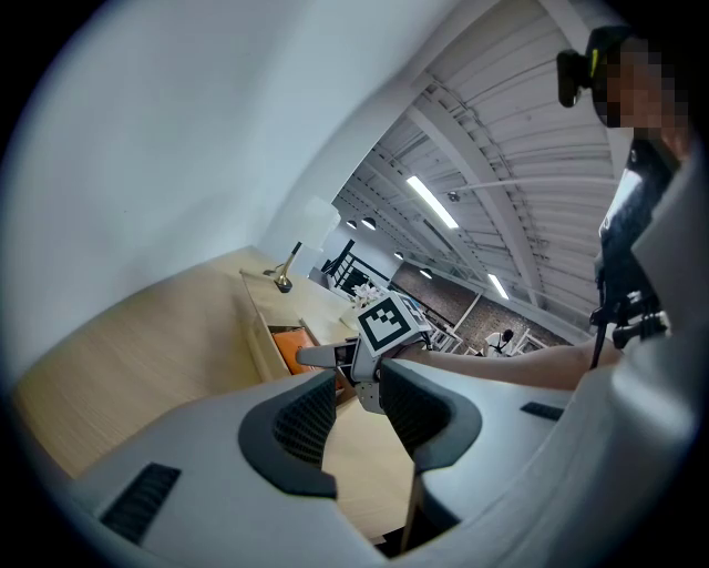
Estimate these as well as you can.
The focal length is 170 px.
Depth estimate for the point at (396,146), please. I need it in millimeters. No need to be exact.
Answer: The distance between the lens and the point at (396,146) is 2423 millimetres.
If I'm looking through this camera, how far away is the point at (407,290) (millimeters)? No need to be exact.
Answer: The distance from the camera to the point at (407,290) is 5023 millimetres.
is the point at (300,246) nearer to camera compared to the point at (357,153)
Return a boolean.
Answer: true
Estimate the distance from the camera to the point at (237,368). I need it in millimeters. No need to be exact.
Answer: The point at (237,368) sits 246 millimetres from the camera.
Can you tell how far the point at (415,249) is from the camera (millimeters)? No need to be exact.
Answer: From the look of it, the point at (415,249) is 4940 millimetres from the camera.
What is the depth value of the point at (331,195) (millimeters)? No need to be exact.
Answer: The scene depth at the point at (331,195) is 1129 millimetres.
